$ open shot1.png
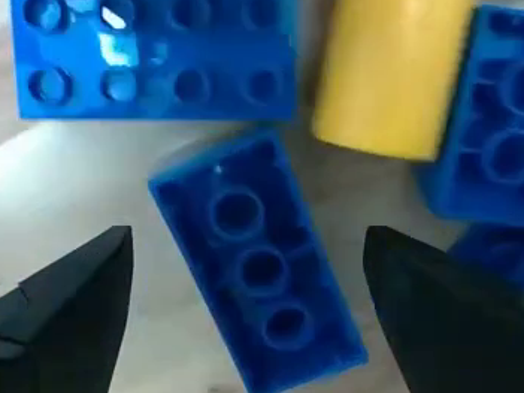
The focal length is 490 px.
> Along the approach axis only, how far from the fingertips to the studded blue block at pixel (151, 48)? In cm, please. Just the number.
1.0
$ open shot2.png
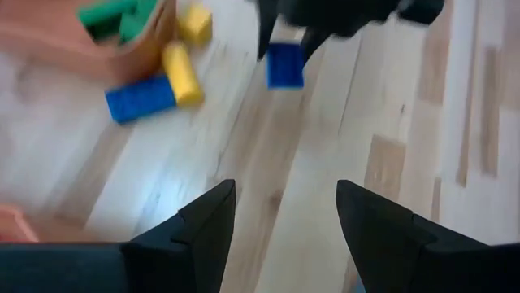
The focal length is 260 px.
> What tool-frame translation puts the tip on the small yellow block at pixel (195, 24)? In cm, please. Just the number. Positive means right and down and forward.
[-8.5, -8.5, 22.3]
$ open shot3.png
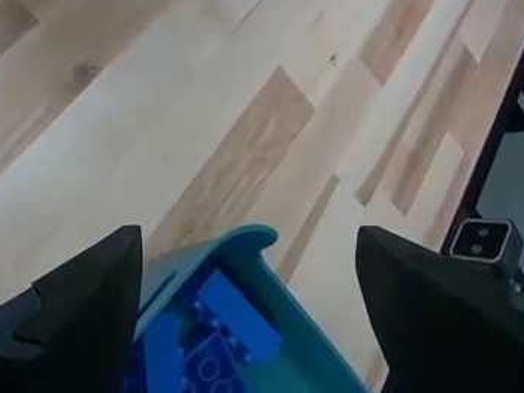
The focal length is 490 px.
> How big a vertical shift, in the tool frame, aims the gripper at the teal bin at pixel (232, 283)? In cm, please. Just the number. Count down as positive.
10.3
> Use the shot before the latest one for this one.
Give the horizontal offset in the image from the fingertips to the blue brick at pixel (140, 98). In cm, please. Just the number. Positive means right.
-13.6
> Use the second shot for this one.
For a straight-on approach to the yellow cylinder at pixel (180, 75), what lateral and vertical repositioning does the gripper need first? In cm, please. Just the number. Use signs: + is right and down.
[-9.7, -3.4]
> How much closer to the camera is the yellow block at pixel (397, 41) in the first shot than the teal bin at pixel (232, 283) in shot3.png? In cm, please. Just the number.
18.0
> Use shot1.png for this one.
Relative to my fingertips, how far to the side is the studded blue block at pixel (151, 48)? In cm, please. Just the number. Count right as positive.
-2.1
